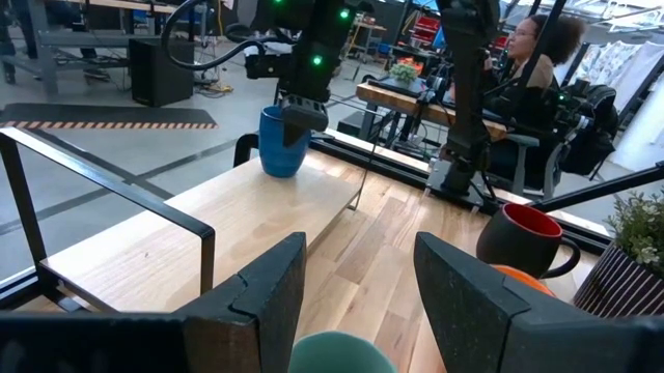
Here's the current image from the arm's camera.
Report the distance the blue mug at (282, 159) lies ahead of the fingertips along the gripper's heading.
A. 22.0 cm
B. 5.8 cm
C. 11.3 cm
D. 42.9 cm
D.
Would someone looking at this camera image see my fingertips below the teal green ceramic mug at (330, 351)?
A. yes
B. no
B.
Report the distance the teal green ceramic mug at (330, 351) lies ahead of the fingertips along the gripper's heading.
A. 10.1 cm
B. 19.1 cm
A.
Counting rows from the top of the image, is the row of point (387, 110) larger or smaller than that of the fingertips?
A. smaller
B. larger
A.
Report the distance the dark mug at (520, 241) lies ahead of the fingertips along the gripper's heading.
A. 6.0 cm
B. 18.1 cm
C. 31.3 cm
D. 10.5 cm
C.
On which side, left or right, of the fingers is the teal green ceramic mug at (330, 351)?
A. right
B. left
B.
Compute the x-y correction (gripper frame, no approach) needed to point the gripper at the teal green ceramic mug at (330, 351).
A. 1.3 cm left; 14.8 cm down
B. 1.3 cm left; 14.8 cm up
A.
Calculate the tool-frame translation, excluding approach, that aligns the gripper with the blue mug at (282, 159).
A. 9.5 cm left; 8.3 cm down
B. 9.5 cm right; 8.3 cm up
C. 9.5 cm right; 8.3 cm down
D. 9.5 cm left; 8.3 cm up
A.
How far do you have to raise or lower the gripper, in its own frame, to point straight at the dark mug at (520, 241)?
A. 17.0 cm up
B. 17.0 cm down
B.
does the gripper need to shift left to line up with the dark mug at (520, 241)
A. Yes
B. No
B.
